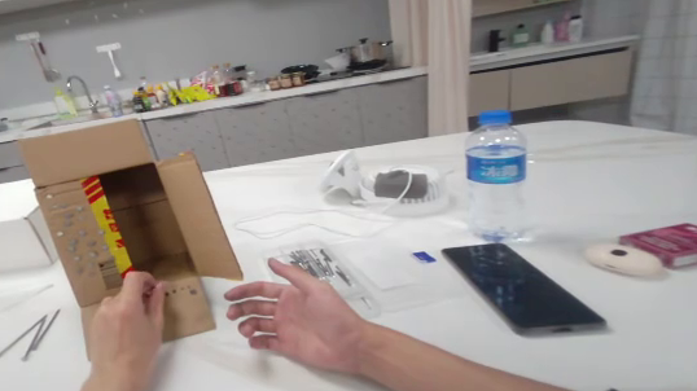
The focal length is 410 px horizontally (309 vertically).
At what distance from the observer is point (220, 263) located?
18.43 inches

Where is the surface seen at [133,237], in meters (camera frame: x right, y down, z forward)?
(-0.338, 0.096, 0.600)

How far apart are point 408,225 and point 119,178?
1.534 ft

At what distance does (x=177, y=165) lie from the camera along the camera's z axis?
1.423 ft

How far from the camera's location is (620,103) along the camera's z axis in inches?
126.75

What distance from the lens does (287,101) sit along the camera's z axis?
7.353 ft

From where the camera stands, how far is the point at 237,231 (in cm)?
72.2

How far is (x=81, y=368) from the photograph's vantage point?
42.3 centimetres

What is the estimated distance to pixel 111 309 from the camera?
0.375 m

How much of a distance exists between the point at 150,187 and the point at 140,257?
0.149 m

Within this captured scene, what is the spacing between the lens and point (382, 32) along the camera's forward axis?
2608 millimetres

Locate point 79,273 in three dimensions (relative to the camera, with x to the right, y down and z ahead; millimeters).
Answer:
(-319, 131, 437)

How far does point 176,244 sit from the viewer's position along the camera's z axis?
58.6cm

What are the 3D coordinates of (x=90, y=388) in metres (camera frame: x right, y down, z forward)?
(-0.221, 0.228, 0.330)

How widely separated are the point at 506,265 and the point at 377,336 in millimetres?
351
